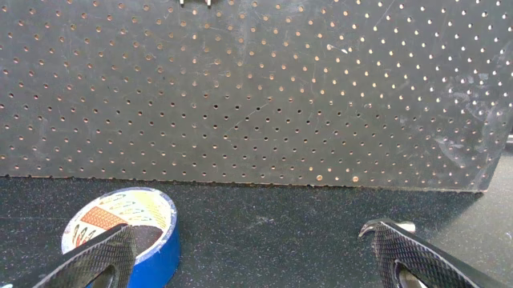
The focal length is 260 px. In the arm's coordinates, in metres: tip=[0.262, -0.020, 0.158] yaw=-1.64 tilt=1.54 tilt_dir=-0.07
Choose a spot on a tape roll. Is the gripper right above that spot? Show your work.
Tape roll: pixel (161, 261)
Going straight down, the gripper lands: below the picture
Gap right in the picture ≈ -0.068 m
Gap up in the picture ≈ 0.065 m
Picture right, in the arm's axes = (cos(yaw), sin(yaw)) = (cos(-1.64), sin(-1.64)) = (-0.069, -0.998)
Picture up, in the arm's axes = (-sin(yaw), cos(yaw)) = (0.998, -0.069)
Move = gap right × picture right + gap up × picture up = -0.068 × (-0.069, -0.998) + 0.065 × (0.998, -0.069) = (0.070, 0.063) m
New position = tip + move = (0.262, -0.020) + (0.070, 0.063) = (0.332, 0.043) m
Distance to move = √(0.070² + 0.063²) = 0.094 m
Lined up (within 0.02 m)? 0.094 ≥ 0.02, so no
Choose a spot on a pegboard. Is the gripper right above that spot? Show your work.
Pegboard: pixel (256, 95)
Going straight down, the gripper lands: below the picture
Gap right in the picture ≈ 0.001 m
Gap up in the picture ≈ 0.231 m
Picture right, in the arm's axes = (cos(yaw), sin(yaw)) = (cos(-1.64), sin(-1.64)) = (-0.069, -0.998)
Picture up, in the arm's axes = (-sin(yaw), cos(yaw)) = (0.998, -0.069)
Move = gap right × picture right + gap up × picture up = 0.001 × (-0.069, -0.998) + 0.231 × (0.998, -0.069) = (0.230, -0.017) m
New position = tip + move = (0.262, -0.020) + (0.230, -0.017) = (0.492, -0.037) m
Distance to move = √(0.230² + (-0.017)²) = 0.231 m
Lined up (within 0.02 m)? 0.231 ≥ 0.02, so no
